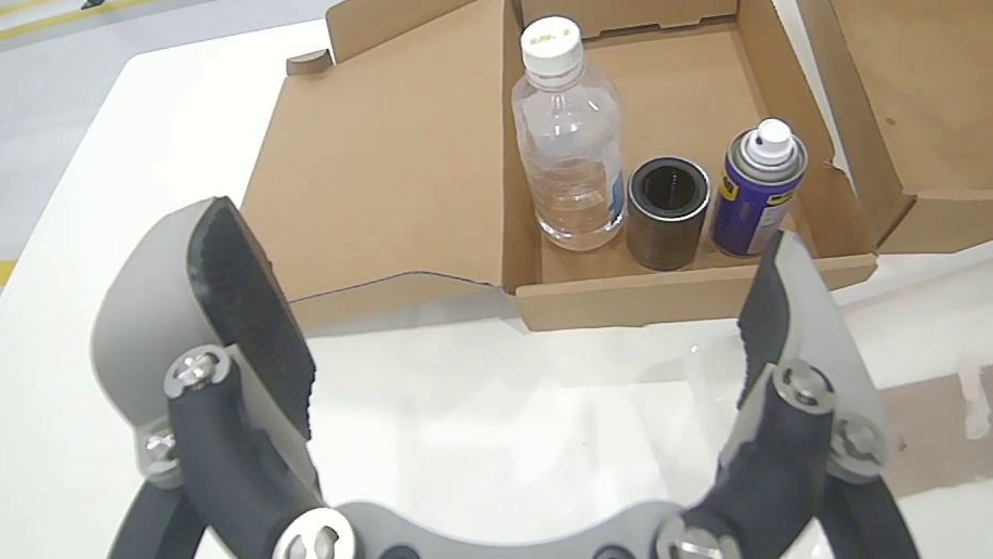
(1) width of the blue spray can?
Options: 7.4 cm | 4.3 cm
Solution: 4.3 cm
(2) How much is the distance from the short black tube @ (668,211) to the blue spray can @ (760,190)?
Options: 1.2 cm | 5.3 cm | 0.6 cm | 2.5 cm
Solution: 5.3 cm
